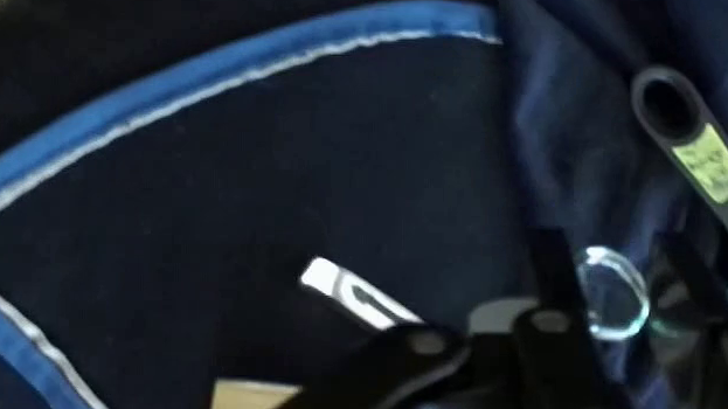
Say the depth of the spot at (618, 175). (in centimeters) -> 33.2 centimeters or so.
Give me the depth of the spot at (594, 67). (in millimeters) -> 348 millimeters, roughly.
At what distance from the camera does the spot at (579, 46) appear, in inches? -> I'd say 13.7 inches.
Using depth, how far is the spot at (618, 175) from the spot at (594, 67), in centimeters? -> Just about 4.9 centimeters.
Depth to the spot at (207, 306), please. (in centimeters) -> It's about 34.3 centimeters away.
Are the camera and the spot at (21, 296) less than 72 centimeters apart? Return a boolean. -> True
